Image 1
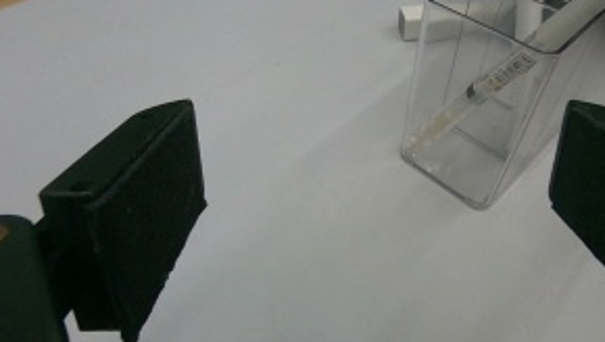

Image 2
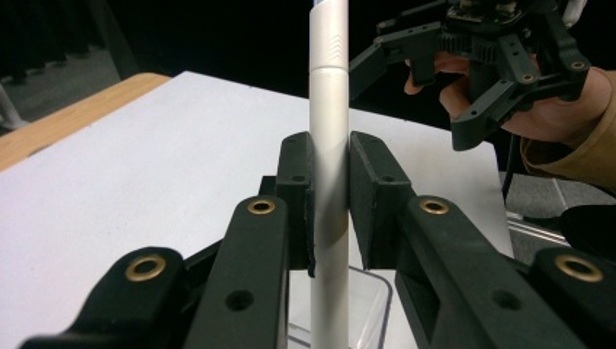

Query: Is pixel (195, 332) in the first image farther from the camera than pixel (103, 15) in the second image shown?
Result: no
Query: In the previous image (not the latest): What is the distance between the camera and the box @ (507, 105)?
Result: ~7.2 in
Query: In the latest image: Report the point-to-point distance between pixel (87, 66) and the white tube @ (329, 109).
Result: ~101.3 in
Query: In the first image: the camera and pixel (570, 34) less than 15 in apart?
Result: yes
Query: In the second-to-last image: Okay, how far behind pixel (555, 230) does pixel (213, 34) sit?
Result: ~5.0 in
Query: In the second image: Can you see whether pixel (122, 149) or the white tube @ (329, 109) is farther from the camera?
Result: pixel (122, 149)
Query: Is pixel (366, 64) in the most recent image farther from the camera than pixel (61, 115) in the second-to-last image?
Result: no
